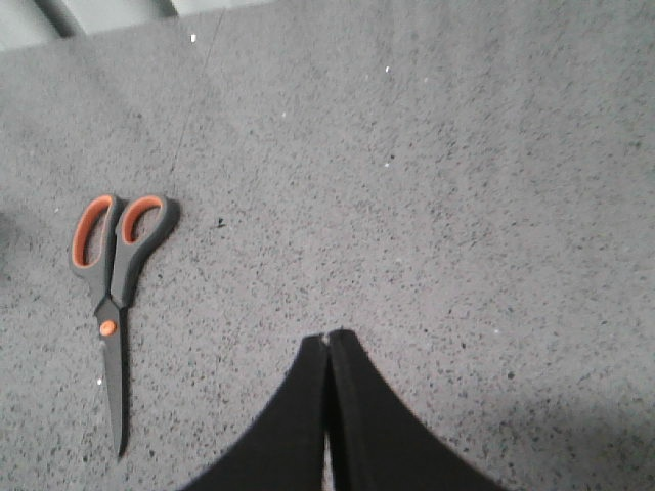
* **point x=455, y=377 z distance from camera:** 25.8 centimeters.
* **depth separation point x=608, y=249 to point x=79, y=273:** 7.1 centimeters.
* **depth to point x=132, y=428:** 28.4 centimeters.
